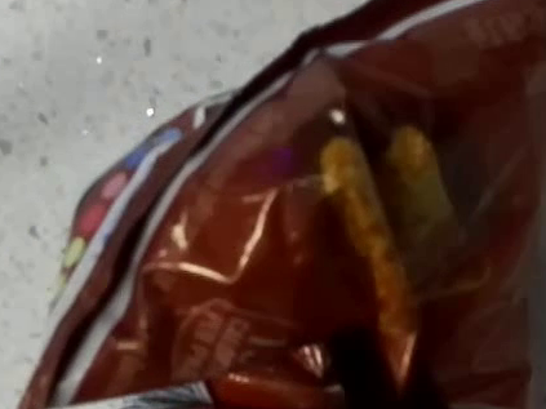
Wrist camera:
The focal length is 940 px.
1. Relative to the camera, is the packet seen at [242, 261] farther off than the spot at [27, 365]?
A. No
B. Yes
A.
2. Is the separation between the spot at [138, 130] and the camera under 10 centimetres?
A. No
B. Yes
A.
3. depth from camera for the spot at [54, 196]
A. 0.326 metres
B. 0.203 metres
B.
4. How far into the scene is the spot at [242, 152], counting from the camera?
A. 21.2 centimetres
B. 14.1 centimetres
B.
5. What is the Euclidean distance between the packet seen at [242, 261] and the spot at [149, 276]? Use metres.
0.015 metres.
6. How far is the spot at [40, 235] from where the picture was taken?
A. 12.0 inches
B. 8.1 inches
B.
